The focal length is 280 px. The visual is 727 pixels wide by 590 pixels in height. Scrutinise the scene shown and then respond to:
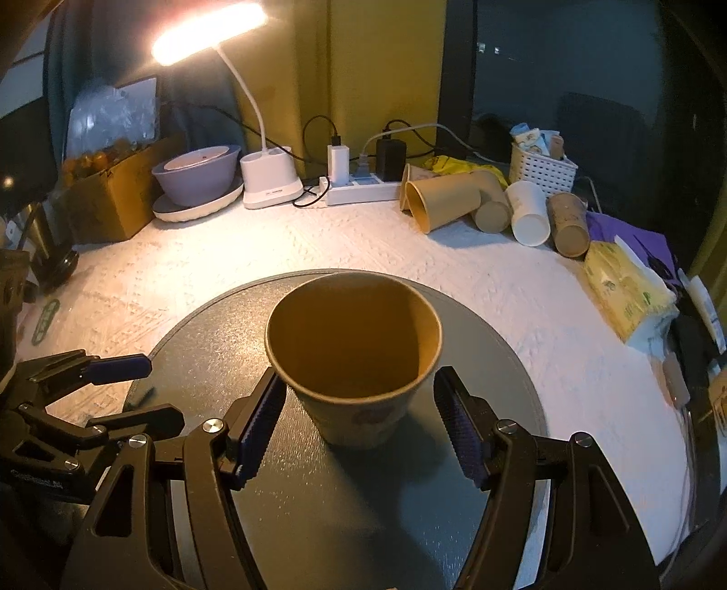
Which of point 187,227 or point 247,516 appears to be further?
point 187,227

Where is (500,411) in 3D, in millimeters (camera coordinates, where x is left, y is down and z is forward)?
(-94, 77, 157)

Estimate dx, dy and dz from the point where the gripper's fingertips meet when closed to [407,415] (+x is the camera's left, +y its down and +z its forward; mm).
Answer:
(-29, 38, 32)

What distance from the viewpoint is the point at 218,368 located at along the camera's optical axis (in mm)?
187

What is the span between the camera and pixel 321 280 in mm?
132

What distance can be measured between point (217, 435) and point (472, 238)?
13.55 inches

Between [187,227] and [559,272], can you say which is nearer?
[559,272]

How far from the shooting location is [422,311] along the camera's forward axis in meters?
0.12

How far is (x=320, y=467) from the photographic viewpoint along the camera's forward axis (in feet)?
0.45

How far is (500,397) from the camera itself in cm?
16.6

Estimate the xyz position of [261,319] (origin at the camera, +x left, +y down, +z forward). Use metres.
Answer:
(0.083, 0.020, 0.226)

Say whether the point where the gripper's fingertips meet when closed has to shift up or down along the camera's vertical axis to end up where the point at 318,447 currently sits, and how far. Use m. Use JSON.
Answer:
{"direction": "down", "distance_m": 0.052}

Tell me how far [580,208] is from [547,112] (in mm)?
296

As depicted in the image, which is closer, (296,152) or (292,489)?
(292,489)

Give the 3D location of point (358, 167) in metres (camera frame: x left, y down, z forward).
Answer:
(0.001, -0.210, 0.422)

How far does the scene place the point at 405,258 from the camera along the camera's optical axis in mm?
298

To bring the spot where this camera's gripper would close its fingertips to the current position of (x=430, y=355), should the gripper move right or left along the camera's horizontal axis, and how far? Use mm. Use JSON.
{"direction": "right", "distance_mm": 28}

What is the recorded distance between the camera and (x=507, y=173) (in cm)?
41.4

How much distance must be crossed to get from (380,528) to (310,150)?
49.5 cm

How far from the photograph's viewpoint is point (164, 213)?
1.145 ft

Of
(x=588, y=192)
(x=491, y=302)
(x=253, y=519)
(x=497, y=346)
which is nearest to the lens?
(x=253, y=519)

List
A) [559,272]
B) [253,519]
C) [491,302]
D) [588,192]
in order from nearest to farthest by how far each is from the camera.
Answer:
[253,519] < [491,302] < [559,272] < [588,192]

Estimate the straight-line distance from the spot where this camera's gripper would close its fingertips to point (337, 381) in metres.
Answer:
0.05

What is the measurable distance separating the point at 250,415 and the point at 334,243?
26.2 centimetres

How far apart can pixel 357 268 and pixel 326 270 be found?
0.105 feet

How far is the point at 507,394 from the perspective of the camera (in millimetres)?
167

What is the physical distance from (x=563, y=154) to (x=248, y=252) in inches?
18.92
